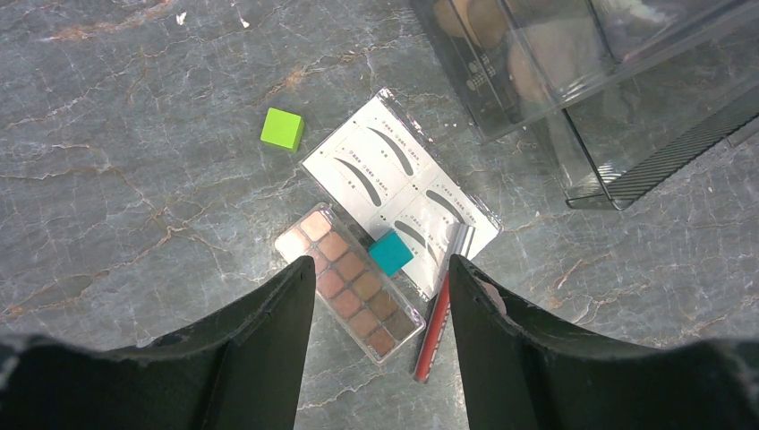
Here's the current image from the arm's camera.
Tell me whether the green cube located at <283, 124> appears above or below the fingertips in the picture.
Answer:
above
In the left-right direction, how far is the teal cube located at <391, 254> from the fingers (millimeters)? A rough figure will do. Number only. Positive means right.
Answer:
7
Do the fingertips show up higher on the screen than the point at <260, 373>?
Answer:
yes
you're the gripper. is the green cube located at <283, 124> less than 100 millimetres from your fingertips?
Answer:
no
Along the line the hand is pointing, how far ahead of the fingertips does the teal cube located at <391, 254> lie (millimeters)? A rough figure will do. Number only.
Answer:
81
